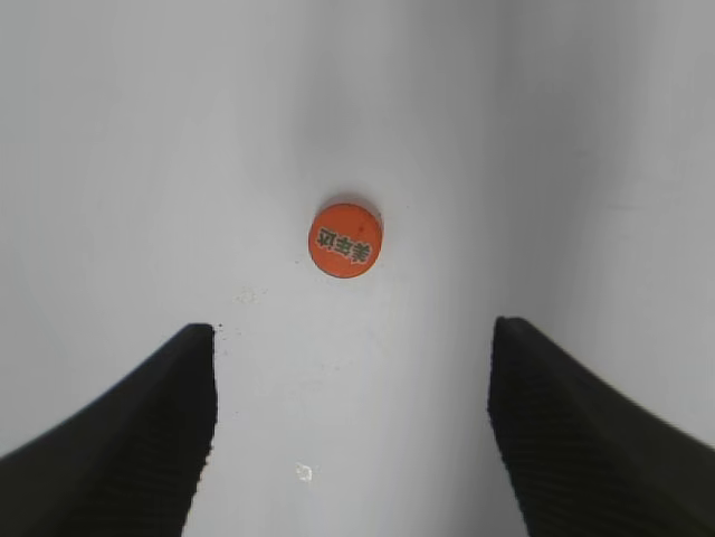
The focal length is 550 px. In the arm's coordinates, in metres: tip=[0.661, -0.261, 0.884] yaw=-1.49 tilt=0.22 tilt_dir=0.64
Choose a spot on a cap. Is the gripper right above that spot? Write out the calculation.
Cap: at (348, 237)
Spot straight below the gripper: (378, 255)
Gap right in the picture ≈ -0.011 m
Gap up in the picture ≈ 0.008 m
Picture right, in the arm's axes = (cos(yaw), sin(yaw)) = (cos(-1.49), sin(-1.49)) = (0.081, -0.997)
Picture up, in the arm's axes = (-sin(yaw), cos(yaw)) = (0.997, 0.081)
Move = gap right × picture right + gap up × picture up = -0.011 × (0.081, -0.997) + 0.008 × (0.997, 0.081) = (0.007, 0.012) m
Target = tip + move = (0.661, -0.261) + (0.007, 0.012) = (0.668, -0.249) m
Length of the move = √(0.007² + 0.012²) = 0.014 m
Lined up (within 0.02 m)? 0.014 < 0.02, so yes
